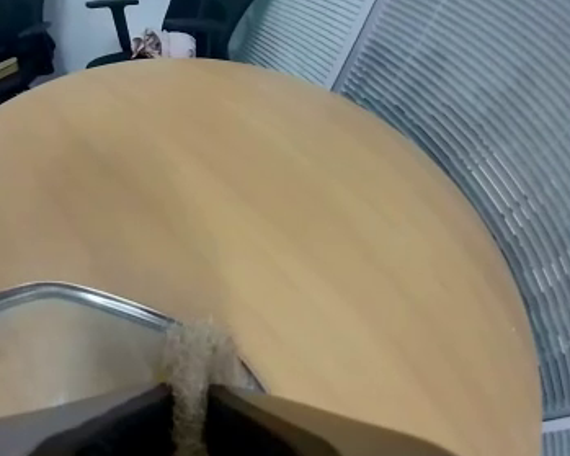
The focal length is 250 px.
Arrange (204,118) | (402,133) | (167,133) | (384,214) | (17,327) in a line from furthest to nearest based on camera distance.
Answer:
1. (402,133)
2. (384,214)
3. (204,118)
4. (167,133)
5. (17,327)

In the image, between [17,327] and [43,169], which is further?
[43,169]

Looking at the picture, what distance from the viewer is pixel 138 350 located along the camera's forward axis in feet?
0.365

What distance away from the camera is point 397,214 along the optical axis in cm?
33.5

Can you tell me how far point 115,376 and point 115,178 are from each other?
0.161 m

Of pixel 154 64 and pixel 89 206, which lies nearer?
pixel 89 206

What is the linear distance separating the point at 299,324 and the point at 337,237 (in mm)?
102

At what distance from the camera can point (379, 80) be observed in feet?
2.299

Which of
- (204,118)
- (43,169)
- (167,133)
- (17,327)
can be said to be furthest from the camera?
(204,118)

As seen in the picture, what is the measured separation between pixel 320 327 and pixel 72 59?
2022 millimetres

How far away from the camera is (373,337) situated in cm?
20.2

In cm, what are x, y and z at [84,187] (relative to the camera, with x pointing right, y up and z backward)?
(-16.0, 4.0, -15.8)

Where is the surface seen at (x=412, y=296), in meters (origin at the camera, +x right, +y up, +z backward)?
(0.136, -0.066, -0.257)

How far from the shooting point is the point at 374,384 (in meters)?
0.177

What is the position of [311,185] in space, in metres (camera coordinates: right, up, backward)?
(0.029, 0.046, -0.283)

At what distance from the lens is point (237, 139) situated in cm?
28.0

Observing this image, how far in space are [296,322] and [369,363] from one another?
0.239ft

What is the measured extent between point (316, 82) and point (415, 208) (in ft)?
2.283

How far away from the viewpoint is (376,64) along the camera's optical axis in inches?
27.26

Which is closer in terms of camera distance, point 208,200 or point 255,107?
point 208,200

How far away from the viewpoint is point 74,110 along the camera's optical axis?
0.207 m

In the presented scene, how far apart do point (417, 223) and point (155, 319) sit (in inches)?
13.76

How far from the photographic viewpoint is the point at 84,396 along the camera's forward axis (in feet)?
0.270
